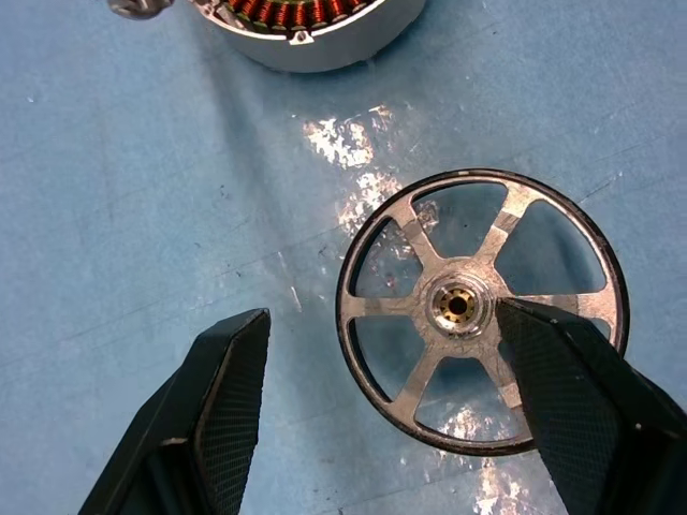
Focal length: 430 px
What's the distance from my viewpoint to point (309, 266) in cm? approx. 15.6 cm
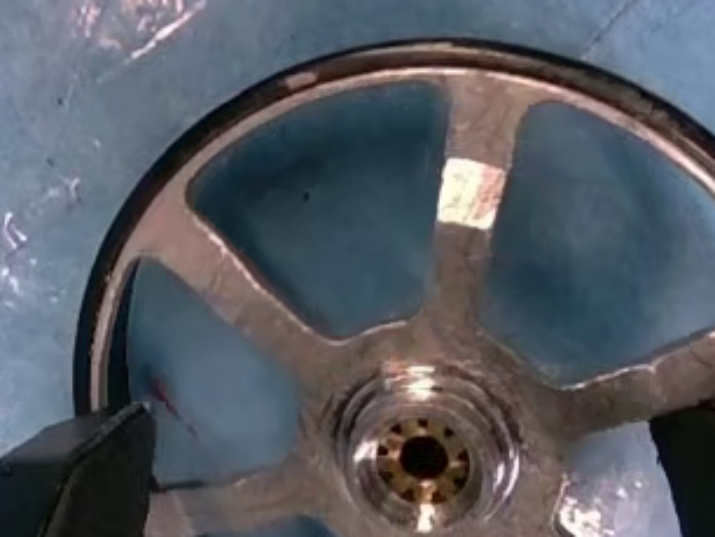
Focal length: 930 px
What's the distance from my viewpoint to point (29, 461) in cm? approx. 8.3 cm
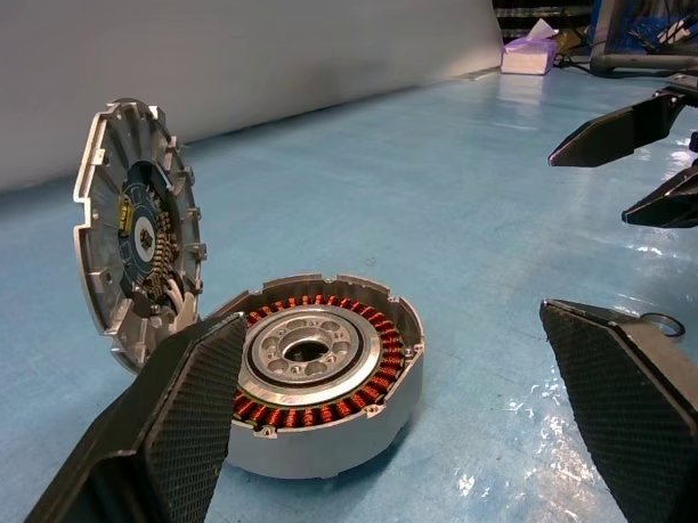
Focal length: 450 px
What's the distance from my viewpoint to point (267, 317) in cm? approx. 19.7 cm
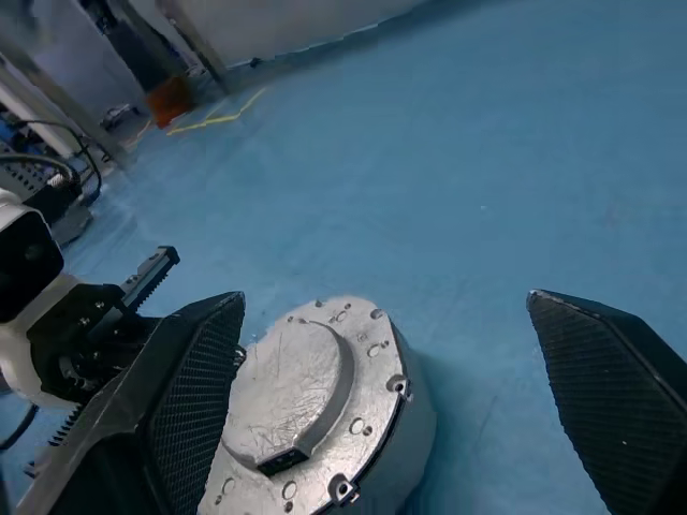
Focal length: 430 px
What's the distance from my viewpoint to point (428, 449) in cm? approx. 15.4 cm
